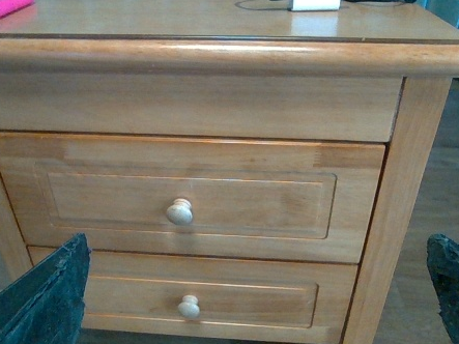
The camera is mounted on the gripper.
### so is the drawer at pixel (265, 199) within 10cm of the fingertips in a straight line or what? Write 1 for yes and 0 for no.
0

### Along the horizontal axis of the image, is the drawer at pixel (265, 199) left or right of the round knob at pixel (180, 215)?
right

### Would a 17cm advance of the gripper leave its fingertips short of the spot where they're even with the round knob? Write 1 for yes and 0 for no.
1

